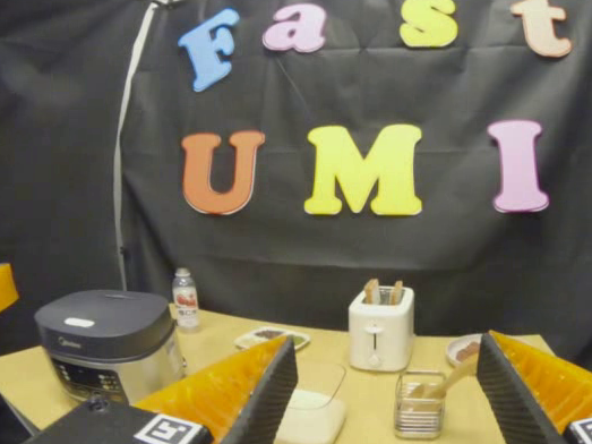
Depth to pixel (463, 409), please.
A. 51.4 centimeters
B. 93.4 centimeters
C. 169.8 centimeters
A

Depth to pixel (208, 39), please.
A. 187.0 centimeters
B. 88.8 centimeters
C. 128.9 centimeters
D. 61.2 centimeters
C

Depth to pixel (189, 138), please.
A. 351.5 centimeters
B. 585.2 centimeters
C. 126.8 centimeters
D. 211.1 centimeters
C

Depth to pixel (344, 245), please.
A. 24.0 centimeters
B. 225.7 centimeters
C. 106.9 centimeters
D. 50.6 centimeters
C

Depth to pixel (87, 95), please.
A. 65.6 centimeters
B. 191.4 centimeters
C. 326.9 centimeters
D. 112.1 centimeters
D

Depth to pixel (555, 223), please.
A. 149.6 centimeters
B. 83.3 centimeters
B

